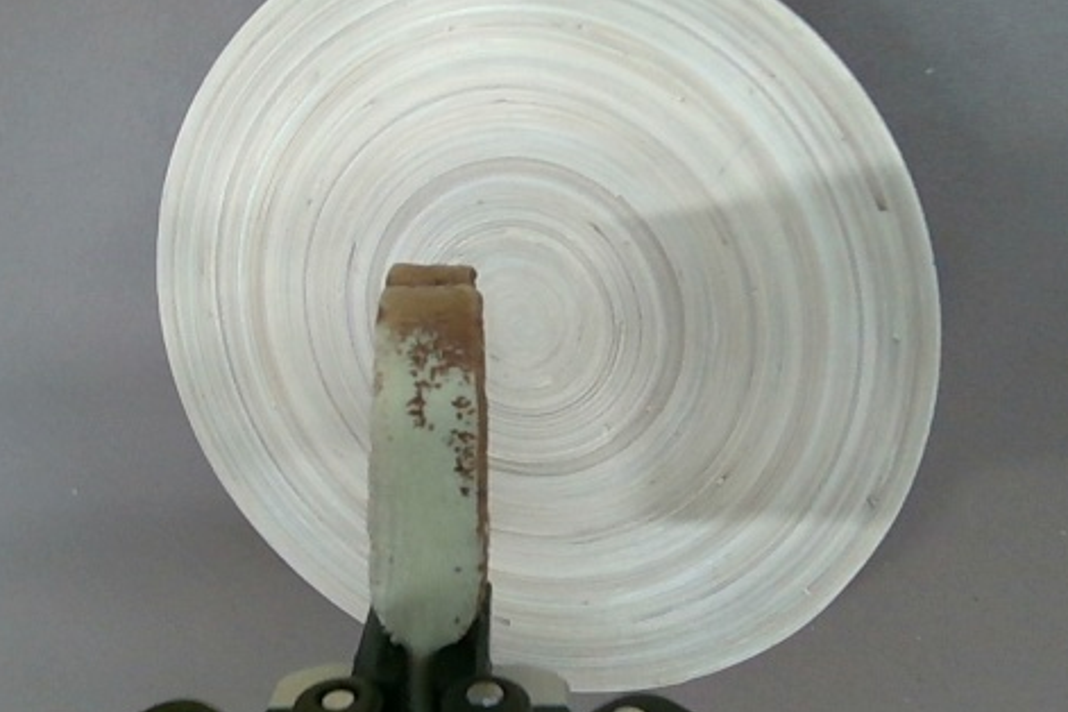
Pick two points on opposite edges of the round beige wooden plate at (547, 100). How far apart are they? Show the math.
Real size: about 28.9 cm
Edge pixels: (170, 165), (931, 413)
Size in the image = sqrt((931 - 170)^2 + (413 - 165)^2) = 800 px
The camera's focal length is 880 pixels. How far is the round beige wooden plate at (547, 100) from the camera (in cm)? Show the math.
Distance from the camera = focal length * real size / size in the image = 880 * 28.9 / 800 = 31.8 cm
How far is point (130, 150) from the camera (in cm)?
41.2
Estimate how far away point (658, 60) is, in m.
0.291
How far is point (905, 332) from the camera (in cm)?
26.8
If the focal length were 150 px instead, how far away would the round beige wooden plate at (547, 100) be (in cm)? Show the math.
Distance from the camera = focal length * real size / size in the image = 150 * 28.9 / 800 = 5.4 cm
